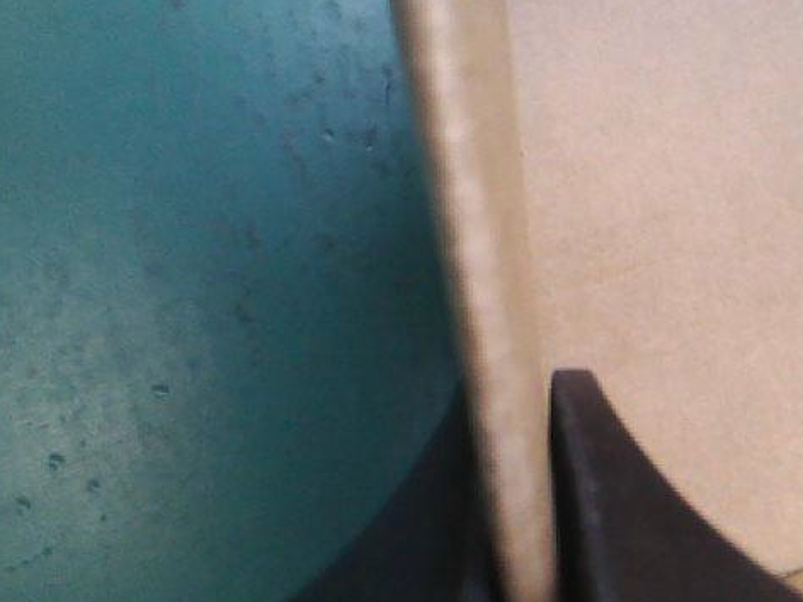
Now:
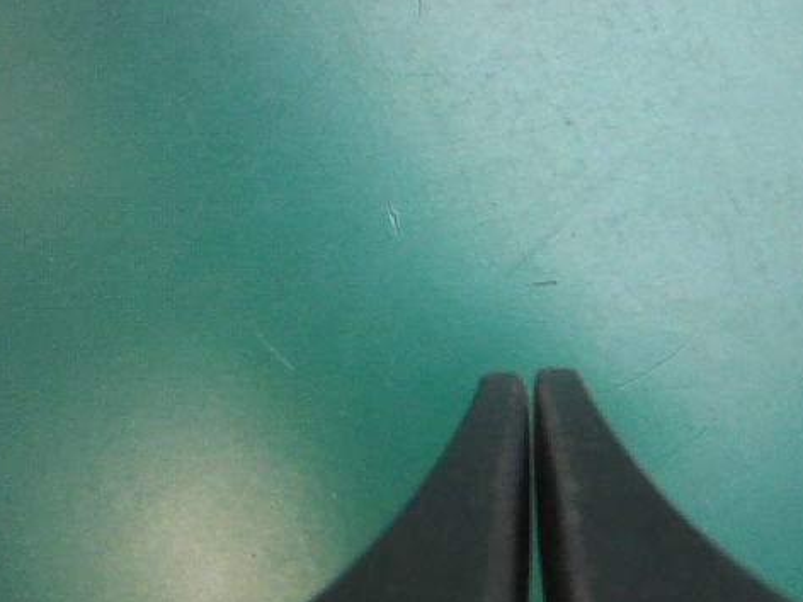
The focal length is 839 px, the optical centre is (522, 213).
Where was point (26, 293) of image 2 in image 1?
out of view
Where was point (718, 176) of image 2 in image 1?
out of view
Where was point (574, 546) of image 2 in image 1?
on the gripper
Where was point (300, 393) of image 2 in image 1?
out of view
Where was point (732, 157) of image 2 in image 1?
out of view
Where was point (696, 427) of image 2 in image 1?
out of view
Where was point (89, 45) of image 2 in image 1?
out of view
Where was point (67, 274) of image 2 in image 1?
out of view
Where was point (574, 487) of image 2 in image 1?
on the gripper
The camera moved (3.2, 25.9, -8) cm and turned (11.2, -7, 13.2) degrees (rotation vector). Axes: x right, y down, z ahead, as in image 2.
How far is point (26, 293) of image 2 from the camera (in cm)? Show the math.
In image 1: out of view, so can't triangulate
Depth ≈ 26.3 cm
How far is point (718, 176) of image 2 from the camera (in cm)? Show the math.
In image 1: out of view, so can't triangulate
Depth ≈ 26.2 cm
